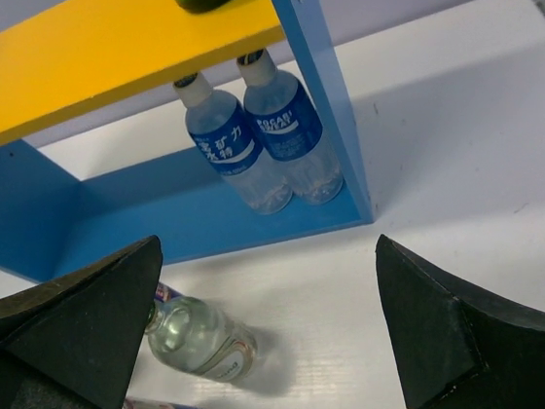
Give the depth of the point at (431, 87) relative to the camera. I need it in m. Number only. -> 0.515
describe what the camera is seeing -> Two black gripper fingers are over a white surface with a clear bottle on it, next to a blue and yellow shelf holding two blue-labelled bottles.
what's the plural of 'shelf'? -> Shelves
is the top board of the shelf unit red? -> No, it's yellow
Check if the loose bottle near (199, 340) is closer to camera than the point at (94, 186). Reply YES or NO. -> YES
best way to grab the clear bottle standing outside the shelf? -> Grip it gently around the body
